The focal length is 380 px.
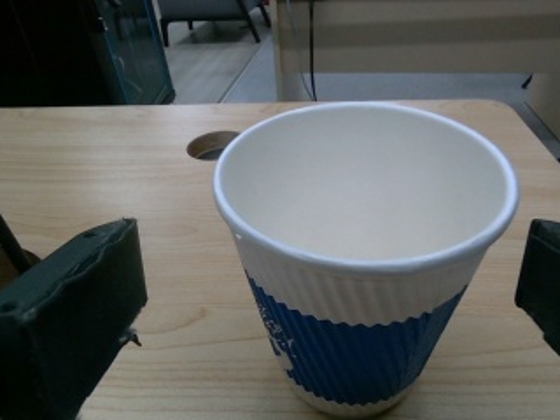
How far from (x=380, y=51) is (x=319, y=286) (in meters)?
1.425

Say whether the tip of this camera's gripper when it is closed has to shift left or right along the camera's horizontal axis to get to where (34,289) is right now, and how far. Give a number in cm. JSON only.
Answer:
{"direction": "left", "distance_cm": 5.2}

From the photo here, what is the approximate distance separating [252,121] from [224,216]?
0.267 meters

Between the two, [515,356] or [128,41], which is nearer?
[515,356]

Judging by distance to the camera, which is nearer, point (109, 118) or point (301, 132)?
point (301, 132)

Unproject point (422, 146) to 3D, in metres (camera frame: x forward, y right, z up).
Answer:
(0.123, 0.047, 0.021)

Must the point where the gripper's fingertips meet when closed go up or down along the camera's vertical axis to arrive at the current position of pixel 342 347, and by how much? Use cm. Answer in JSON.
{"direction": "down", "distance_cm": 2.9}

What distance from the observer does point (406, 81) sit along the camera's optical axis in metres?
2.203

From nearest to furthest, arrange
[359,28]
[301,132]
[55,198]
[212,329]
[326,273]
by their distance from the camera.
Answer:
1. [326,273]
2. [301,132]
3. [212,329]
4. [55,198]
5. [359,28]

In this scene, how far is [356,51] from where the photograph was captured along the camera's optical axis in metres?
1.346

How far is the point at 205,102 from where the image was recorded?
2132mm

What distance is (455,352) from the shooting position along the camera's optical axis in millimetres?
153

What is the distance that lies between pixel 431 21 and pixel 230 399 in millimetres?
1418

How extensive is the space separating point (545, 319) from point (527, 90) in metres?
2.427

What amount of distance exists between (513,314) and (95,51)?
146.9cm

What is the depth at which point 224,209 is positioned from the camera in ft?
0.293

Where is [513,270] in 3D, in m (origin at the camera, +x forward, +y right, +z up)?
(0.185, 0.117, -0.030)

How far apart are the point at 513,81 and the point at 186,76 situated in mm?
2000

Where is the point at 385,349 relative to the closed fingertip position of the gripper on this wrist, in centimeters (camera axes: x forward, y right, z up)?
(-1.4, 1.3, -3.0)

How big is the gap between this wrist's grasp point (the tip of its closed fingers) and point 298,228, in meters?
0.035

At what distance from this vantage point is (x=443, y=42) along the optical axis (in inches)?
50.72

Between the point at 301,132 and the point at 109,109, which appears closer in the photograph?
the point at 301,132

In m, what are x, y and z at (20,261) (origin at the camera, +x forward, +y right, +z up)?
(0.188, -0.124, -0.025)

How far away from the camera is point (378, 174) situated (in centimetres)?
13.8

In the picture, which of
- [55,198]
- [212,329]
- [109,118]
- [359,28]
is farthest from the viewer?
[359,28]

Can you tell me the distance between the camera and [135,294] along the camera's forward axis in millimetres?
85

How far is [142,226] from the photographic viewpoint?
237 millimetres
